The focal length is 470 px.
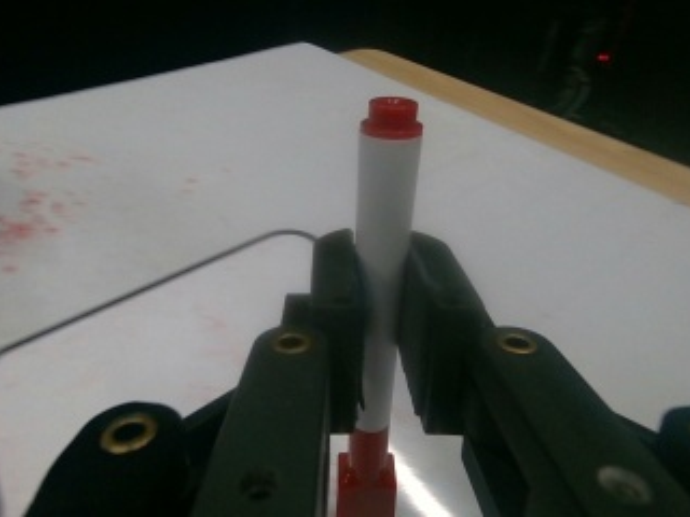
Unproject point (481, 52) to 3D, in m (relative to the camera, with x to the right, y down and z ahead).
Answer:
(0.387, -0.584, 1.329)

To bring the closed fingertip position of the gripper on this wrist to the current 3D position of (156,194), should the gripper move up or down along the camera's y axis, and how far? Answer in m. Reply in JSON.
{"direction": "up", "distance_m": 0.045}

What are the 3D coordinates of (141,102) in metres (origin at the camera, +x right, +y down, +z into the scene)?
(-0.169, -0.129, 0.383)

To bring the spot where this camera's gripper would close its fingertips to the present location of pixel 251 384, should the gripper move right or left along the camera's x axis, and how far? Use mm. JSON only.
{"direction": "left", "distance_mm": 20}

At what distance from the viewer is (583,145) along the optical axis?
0.393 metres

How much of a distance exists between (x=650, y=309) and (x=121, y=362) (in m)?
0.237

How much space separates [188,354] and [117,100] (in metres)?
0.289

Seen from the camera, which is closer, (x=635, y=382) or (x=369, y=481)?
(x=369, y=481)

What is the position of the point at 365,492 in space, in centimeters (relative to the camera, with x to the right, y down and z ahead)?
(0.5, 5.4, 10.8)

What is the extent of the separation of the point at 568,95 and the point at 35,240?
185.6 centimetres

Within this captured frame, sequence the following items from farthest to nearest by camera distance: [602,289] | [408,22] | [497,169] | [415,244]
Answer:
[408,22]
[497,169]
[602,289]
[415,244]

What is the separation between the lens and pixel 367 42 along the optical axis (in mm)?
1223

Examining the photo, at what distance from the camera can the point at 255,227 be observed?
0.259 meters

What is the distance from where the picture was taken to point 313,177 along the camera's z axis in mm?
302

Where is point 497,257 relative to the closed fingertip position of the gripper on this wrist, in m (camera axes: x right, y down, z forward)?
(0.073, -0.007, 0.136)

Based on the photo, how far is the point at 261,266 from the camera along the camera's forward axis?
0.231 m

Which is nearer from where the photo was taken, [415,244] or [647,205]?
[415,244]

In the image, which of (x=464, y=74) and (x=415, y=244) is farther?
(x=464, y=74)

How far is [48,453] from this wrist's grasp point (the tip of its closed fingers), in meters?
0.128

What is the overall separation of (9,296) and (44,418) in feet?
0.262

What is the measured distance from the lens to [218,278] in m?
0.223

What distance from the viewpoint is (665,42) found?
148.3cm

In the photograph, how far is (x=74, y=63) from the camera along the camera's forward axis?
63.6 cm

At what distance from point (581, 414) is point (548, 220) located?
0.787ft

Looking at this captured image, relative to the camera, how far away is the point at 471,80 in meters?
1.365

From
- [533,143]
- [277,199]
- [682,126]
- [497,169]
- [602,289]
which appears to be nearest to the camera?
[602,289]

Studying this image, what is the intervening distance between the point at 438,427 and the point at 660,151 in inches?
72.18
